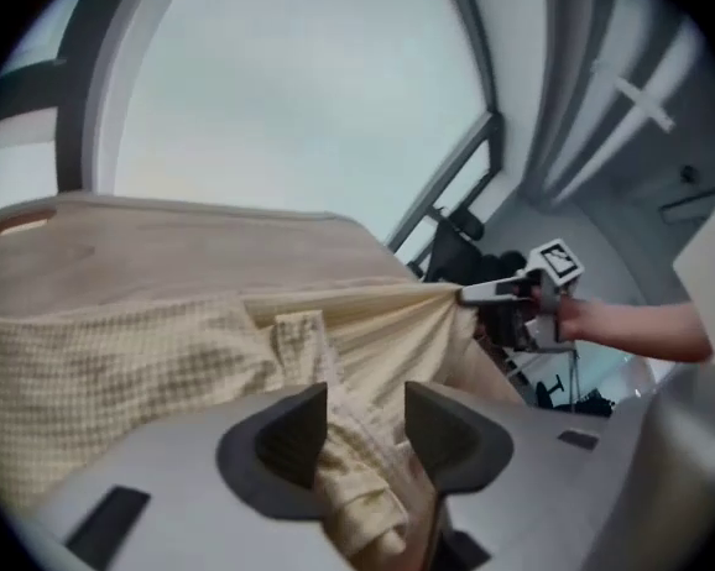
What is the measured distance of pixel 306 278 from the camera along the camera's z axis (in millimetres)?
234

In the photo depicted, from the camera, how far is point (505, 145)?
44.11 inches

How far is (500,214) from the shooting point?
1.82 meters

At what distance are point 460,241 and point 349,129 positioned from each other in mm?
963

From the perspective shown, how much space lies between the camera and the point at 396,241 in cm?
150.0

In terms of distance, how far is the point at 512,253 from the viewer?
1170 millimetres

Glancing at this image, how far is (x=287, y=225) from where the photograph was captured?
0.31 m

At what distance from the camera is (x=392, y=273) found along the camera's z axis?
40.5 cm

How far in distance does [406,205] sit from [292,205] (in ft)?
2.90

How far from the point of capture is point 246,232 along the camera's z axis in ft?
0.78

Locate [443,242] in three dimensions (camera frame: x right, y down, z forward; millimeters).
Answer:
(539, -274, 1094)

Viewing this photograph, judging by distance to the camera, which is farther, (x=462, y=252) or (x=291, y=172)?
(x=462, y=252)

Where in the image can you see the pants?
(116, 349)

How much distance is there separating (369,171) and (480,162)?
1296 mm

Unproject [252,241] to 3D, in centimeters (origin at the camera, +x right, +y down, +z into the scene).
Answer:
(-14.2, -6.1, 23.3)

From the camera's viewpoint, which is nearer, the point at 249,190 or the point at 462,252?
the point at 249,190

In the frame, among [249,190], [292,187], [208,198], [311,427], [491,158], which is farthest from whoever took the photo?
[491,158]

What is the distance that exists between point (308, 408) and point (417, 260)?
7.076 feet
